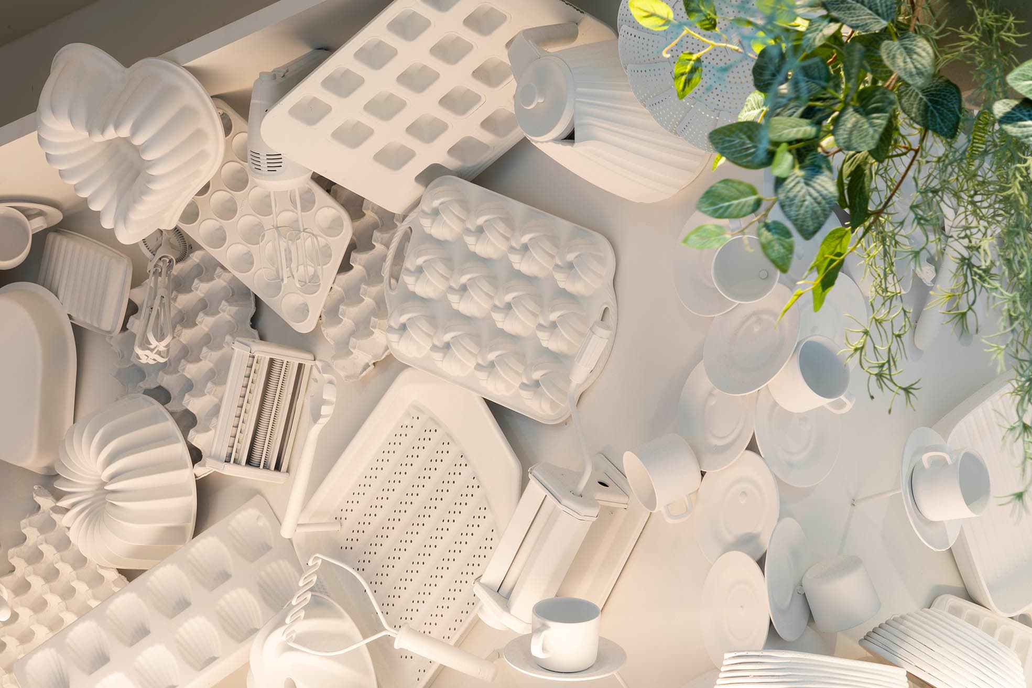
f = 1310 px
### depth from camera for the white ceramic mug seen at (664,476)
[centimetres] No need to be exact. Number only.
160

